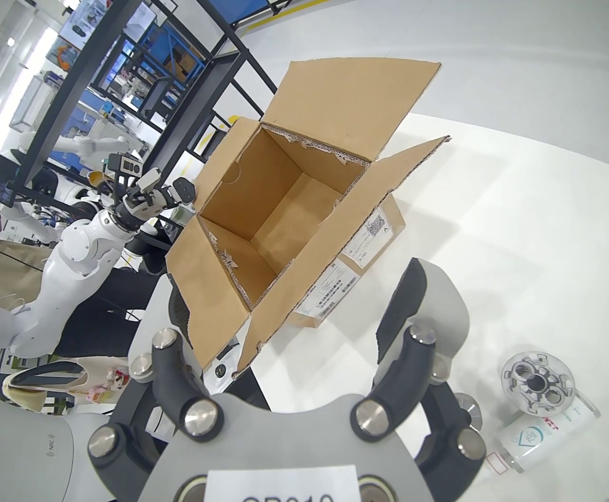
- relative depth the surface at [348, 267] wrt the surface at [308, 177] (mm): -194
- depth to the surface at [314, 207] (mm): 496
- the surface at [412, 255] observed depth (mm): 351
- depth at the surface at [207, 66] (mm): 959
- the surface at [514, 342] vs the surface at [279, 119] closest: surface at [514, 342]
